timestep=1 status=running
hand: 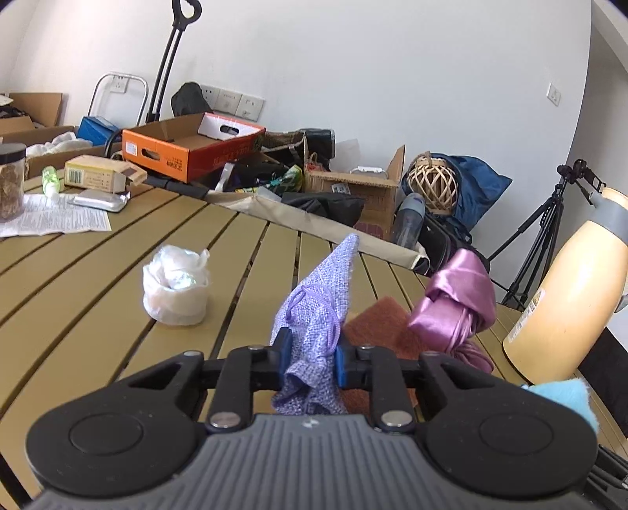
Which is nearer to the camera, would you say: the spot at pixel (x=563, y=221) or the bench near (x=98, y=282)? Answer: bench near (x=98, y=282)
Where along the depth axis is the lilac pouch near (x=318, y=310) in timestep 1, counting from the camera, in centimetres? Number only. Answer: 13.3
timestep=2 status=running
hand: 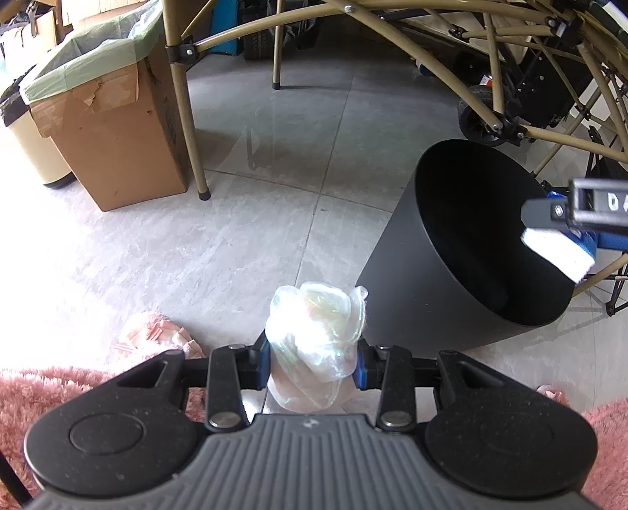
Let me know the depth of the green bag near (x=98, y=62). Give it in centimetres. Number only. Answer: 23.1
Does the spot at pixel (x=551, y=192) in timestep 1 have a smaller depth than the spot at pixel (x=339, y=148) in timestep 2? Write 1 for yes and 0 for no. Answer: 0
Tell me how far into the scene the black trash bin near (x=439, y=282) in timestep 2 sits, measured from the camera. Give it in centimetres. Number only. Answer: 21.8
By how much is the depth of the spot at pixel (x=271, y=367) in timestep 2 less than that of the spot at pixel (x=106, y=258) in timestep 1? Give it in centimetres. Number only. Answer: 14.4
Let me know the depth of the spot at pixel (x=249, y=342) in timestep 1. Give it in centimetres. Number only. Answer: 24.4
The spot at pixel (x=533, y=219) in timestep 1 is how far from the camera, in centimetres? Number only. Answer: 87.8
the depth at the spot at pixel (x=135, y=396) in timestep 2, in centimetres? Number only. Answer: 6.1
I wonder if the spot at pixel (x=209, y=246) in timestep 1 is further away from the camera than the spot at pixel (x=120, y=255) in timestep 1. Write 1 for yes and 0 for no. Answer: 1
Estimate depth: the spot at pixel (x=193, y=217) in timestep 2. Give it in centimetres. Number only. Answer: 51.8
